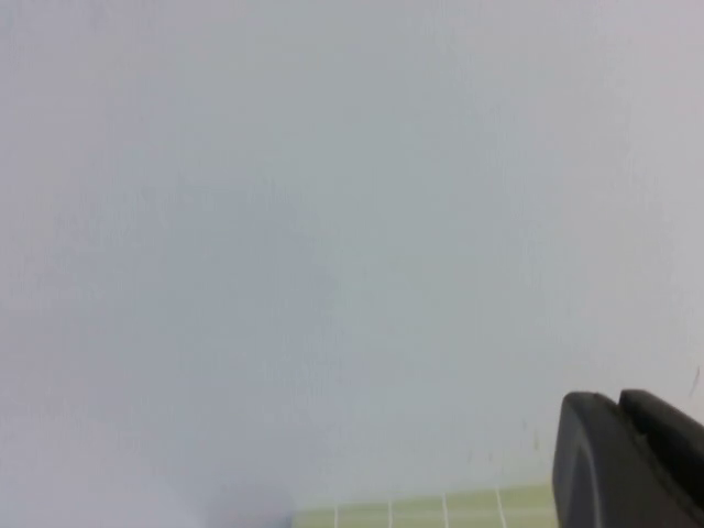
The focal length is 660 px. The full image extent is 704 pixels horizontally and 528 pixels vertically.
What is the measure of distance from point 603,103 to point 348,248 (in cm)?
23.0

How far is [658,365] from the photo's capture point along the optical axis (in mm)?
591

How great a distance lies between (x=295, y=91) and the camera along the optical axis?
0.516 metres

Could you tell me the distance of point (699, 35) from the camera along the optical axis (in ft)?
1.659

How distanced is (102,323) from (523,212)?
36.8cm

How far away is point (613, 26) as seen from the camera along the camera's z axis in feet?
1.647

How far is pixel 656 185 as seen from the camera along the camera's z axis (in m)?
0.542

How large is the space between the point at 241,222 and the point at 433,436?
261 millimetres

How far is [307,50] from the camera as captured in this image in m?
0.507

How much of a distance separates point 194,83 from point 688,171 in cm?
39.8

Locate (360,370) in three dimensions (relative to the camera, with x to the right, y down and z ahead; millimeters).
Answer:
(11, 87, 592)

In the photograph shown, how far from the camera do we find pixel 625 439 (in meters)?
0.091

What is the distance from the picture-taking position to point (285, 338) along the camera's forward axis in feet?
1.910

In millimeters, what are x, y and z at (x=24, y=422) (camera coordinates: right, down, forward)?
(-291, 136, 605)

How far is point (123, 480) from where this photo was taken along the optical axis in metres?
0.622

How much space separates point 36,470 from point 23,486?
0.022 m

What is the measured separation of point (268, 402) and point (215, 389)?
49 mm

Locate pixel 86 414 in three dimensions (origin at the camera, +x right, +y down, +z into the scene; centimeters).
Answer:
(-23.5, 12.7, 60.2)
